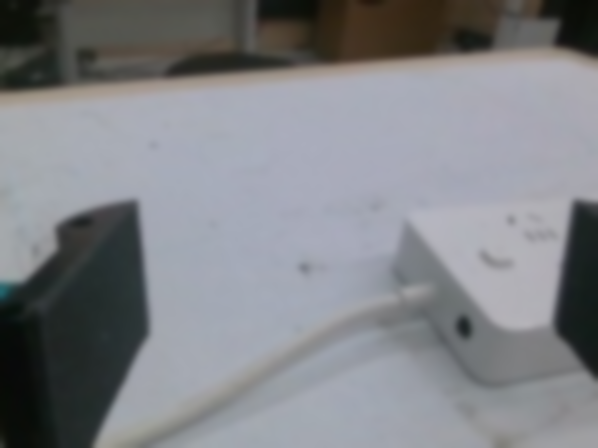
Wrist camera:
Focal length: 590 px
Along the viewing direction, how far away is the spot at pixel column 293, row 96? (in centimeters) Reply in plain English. Judging by eye, the spot at pixel column 293, row 96 is 48.3 centimeters from the camera.
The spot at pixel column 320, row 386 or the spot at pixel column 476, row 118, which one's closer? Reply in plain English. Between the spot at pixel column 476, row 118 and the spot at pixel column 320, row 386, the lens is nearest to the spot at pixel column 320, row 386.
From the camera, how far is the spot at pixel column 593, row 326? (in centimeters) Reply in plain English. The camera depth at the spot at pixel column 593, row 326 is 9.8 centimeters.
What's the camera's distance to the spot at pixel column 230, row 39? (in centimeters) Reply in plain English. The distance from the camera to the spot at pixel column 230, row 39 is 202.6 centimeters.
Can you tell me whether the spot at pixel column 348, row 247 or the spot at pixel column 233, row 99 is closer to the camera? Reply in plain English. Between the spot at pixel column 348, row 247 and the spot at pixel column 233, row 99, the one that comes first in depth is the spot at pixel column 348, row 247.
